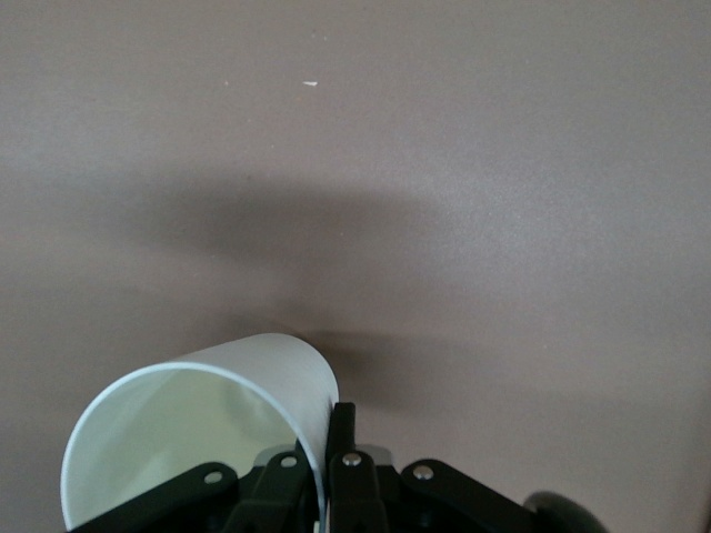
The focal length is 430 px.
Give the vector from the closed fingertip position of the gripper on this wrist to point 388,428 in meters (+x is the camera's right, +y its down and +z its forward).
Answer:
(0.025, 0.018, 0.045)

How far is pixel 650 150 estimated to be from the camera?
18.8 centimetres

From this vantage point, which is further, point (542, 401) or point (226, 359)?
point (542, 401)

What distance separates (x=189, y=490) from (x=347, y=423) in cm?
5.4

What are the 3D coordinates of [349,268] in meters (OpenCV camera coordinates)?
(-0.004, 0.000, 0.202)

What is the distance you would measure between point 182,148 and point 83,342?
0.359ft

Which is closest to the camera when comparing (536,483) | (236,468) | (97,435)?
(97,435)

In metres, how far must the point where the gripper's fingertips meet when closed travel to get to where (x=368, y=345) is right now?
0.05

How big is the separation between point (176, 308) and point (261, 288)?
0.04m

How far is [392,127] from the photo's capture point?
19.4 centimetres

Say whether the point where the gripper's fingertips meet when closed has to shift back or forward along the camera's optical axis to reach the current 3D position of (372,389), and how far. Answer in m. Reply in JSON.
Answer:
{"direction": "forward", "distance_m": 0.044}

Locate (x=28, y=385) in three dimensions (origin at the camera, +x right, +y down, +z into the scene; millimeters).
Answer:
(-169, 60, 218)

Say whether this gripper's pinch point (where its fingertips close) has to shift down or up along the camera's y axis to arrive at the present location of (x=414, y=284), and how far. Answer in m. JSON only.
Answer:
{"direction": "up", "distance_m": 0.052}

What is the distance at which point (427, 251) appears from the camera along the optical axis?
0.20 m

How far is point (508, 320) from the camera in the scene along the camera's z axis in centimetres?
20.0

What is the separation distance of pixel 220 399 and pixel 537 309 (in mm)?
150

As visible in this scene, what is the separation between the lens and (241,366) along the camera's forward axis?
0.416 feet

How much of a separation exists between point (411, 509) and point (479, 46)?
0.18 m

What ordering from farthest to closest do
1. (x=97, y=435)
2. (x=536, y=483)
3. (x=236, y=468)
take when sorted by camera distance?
1. (x=536, y=483)
2. (x=236, y=468)
3. (x=97, y=435)

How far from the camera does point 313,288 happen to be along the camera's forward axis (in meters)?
0.20

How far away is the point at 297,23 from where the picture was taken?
0.19m

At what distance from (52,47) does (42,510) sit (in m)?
0.23

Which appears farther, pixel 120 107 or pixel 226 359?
pixel 120 107

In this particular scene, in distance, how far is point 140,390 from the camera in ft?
0.48

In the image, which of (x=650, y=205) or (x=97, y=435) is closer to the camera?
(x=97, y=435)

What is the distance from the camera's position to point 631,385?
20.0 centimetres

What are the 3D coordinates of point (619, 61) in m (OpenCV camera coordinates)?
(0.113, -0.090, 0.185)
